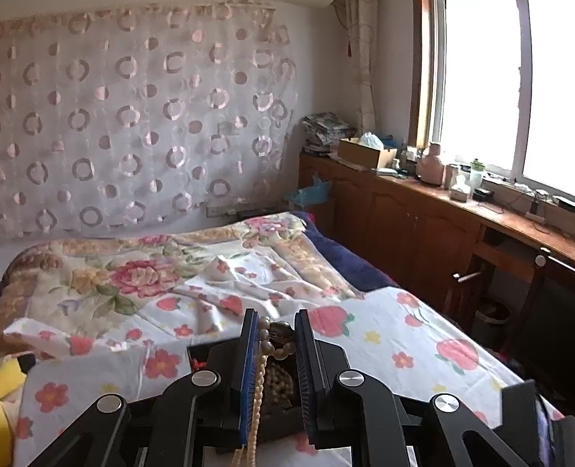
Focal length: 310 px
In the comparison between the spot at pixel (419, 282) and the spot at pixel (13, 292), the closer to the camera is the spot at pixel (13, 292).
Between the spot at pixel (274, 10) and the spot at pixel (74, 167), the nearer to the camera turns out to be the spot at pixel (74, 167).
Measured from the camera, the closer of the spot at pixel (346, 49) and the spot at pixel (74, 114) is the spot at pixel (74, 114).
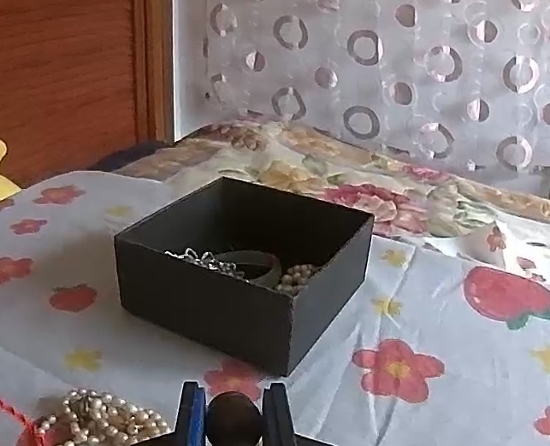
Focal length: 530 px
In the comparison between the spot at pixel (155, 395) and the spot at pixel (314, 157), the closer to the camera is the spot at pixel (155, 395).
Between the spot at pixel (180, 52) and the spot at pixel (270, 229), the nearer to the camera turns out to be the spot at pixel (270, 229).
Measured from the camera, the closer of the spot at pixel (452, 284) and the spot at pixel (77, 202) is the spot at pixel (452, 284).
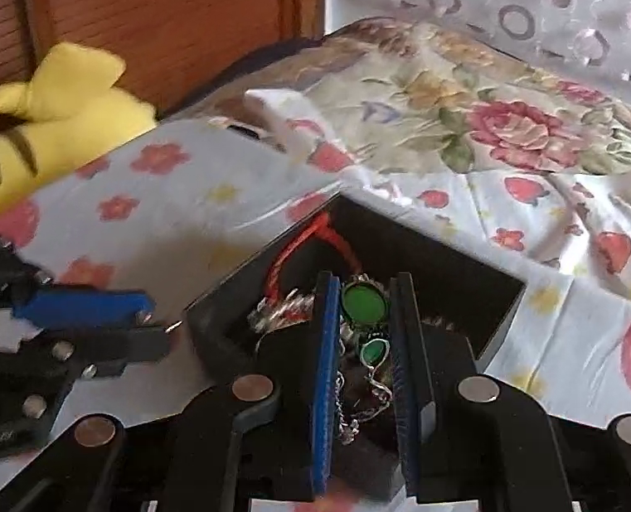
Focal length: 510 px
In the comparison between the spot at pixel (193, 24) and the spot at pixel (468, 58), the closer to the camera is the spot at pixel (193, 24).
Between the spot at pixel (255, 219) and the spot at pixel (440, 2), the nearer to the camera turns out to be the spot at pixel (255, 219).
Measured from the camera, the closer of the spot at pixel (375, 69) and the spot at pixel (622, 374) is the spot at pixel (622, 374).
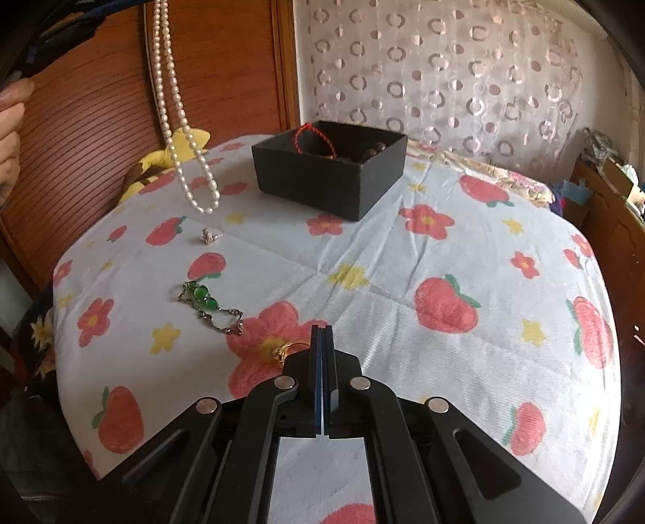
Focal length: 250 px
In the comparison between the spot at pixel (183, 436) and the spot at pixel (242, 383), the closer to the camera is the spot at pixel (183, 436).
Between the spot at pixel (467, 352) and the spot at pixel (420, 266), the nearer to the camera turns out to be the spot at pixel (467, 352).
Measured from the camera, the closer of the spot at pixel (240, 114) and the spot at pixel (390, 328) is the spot at pixel (390, 328).
